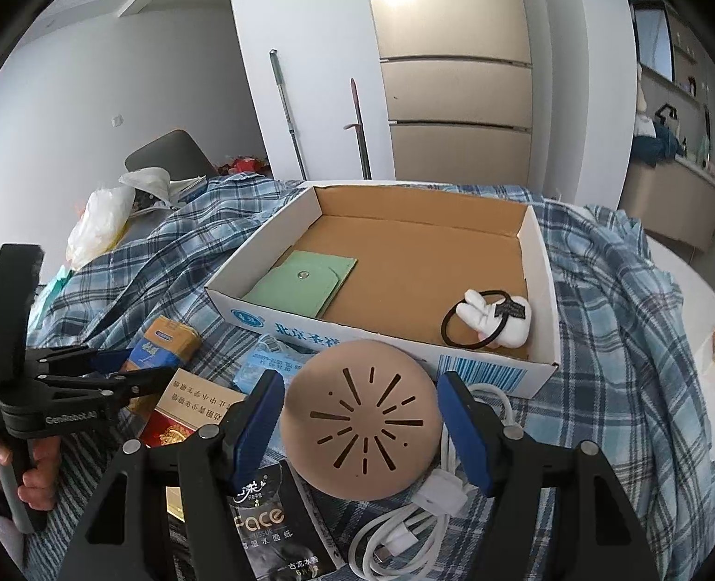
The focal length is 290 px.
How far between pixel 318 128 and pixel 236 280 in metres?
1.556

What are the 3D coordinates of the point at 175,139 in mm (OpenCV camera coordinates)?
(-675, -567, 792)

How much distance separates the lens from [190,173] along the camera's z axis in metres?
0.842

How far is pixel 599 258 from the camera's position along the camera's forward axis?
18.7 cm

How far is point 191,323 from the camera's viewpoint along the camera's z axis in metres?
0.233

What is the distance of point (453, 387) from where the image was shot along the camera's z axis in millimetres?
97

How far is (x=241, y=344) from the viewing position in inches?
7.98

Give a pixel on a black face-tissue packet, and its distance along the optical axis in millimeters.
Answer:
(271, 530), 92 millimeters

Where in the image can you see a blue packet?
(271, 365)

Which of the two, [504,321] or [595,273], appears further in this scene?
[595,273]

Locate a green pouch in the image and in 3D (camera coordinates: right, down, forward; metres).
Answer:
(304, 281), at (-0.045, -0.007, 0.239)

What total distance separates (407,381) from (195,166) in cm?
108.6

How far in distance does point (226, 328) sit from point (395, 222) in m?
0.200

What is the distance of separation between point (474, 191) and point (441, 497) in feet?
1.187

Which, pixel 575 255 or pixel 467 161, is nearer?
pixel 575 255

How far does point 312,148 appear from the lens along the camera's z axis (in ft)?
5.135

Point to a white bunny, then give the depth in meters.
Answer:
[492,319], 0.163 meters

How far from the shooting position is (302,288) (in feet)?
0.760

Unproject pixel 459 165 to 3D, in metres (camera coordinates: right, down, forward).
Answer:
(0.374, -0.461, 0.933)

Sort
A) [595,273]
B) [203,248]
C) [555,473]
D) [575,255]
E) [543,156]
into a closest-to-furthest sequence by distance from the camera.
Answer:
1. [555,473]
2. [595,273]
3. [575,255]
4. [203,248]
5. [543,156]

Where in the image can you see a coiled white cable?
(406,539)

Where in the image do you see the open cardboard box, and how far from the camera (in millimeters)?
(543, 288), 166 millimeters

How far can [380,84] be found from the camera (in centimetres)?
119.3
